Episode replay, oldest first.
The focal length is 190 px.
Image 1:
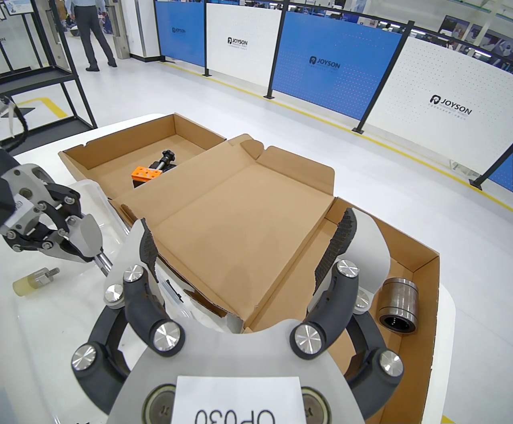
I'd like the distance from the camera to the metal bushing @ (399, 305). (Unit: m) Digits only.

0.27

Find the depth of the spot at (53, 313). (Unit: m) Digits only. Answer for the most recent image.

0.27

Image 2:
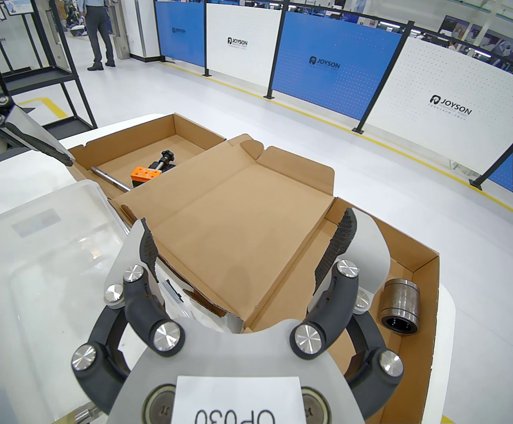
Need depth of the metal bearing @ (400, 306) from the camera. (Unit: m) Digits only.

0.27

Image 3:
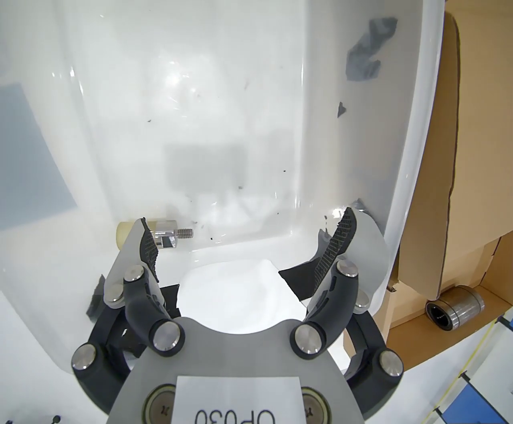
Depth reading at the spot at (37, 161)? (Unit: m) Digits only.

0.15

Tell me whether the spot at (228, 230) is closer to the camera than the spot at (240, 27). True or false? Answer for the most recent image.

false

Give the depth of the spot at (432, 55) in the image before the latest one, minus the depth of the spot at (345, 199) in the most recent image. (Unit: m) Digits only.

1.49

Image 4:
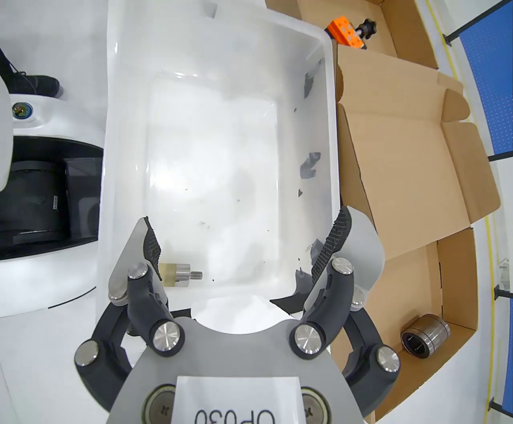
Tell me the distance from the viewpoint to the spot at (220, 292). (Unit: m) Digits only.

0.24

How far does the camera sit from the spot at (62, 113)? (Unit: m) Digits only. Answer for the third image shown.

0.14

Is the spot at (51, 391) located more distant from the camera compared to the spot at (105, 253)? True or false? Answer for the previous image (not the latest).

true

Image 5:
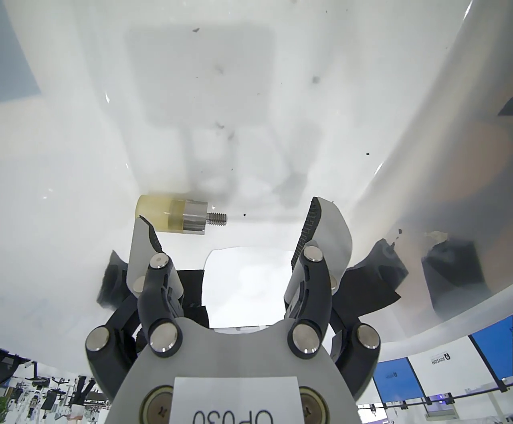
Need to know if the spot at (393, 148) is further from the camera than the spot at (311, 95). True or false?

true

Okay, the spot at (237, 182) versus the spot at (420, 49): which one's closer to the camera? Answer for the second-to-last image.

spot at (237, 182)

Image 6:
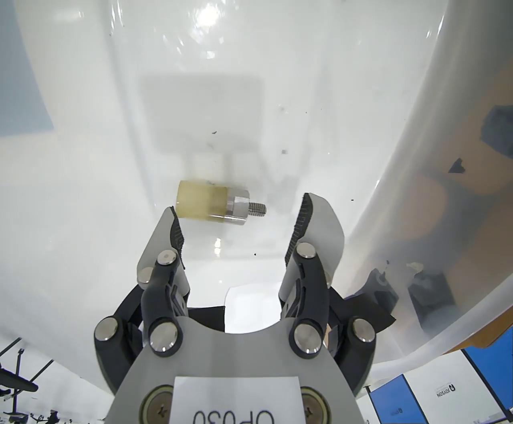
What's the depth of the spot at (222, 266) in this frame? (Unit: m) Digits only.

0.19

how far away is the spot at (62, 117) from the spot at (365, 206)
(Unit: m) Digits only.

0.21

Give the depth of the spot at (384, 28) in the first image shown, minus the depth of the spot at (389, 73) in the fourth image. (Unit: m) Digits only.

1.50

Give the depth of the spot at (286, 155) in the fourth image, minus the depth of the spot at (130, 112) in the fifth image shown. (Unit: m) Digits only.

0.17

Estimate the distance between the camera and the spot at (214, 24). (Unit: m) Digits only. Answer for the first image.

2.76

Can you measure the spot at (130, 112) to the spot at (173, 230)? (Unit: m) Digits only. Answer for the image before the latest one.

0.07

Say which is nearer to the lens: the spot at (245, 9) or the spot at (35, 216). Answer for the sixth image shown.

spot at (245, 9)

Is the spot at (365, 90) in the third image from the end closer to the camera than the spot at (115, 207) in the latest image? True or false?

false

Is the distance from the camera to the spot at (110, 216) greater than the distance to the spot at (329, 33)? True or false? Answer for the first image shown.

false

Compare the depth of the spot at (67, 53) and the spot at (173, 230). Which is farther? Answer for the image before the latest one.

spot at (173, 230)

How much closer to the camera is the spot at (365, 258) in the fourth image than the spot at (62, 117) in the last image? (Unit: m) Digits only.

0.03

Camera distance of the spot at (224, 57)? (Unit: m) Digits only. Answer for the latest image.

0.09

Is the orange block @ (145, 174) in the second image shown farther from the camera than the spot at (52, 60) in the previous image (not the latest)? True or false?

true

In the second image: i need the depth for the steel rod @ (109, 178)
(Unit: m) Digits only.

0.44

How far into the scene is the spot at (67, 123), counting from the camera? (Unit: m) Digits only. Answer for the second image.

1.34

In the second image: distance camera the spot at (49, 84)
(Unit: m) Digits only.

0.95

